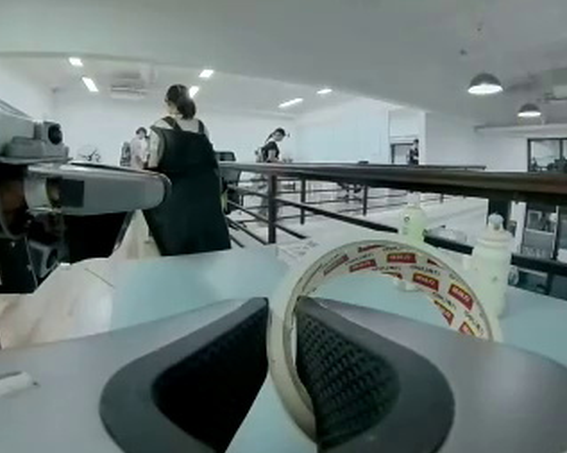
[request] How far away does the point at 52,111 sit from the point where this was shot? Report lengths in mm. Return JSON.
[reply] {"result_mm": 5318}
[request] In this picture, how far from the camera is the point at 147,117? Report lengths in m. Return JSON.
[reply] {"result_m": 6.496}
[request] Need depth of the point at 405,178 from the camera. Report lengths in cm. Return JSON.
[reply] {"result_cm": 87.7}
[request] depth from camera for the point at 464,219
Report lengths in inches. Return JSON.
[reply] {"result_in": 242.1}
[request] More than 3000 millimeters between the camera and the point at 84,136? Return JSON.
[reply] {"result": true}
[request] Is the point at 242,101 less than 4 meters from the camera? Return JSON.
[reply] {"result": false}
